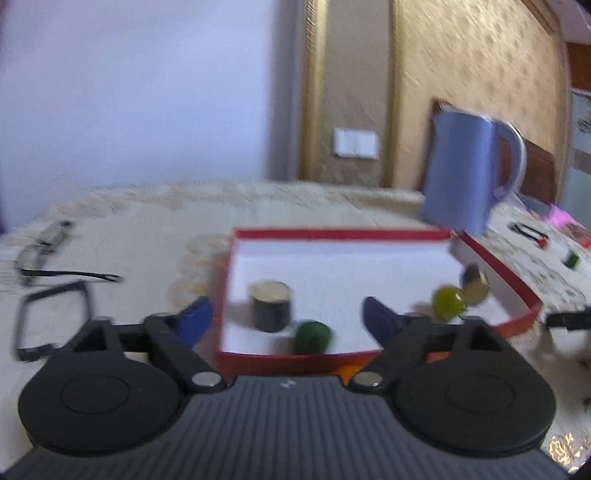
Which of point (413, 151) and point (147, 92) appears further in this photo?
point (413, 151)

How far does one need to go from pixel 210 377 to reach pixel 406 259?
1.043 ft

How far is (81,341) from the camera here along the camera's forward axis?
0.07 metres

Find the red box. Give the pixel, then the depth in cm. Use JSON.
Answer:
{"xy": [492, 261], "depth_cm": 27.7}

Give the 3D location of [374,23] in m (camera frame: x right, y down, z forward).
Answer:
(0.319, -0.776, 0.759)

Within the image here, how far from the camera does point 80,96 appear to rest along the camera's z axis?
25.07 inches

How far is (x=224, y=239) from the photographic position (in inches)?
14.13

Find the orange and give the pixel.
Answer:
[346, 372]

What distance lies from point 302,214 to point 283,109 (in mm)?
574

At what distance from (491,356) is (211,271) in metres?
0.27

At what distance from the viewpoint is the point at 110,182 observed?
0.78 m

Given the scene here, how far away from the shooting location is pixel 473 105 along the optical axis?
1.08 meters

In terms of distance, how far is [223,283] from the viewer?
267mm

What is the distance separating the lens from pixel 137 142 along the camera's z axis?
77.0 cm

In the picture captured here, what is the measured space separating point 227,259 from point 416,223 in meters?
0.35

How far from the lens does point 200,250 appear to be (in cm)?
32.9

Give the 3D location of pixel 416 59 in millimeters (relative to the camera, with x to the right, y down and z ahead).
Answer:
(545, -740, 905)

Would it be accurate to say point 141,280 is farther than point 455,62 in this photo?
No

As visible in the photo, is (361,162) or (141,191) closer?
(141,191)
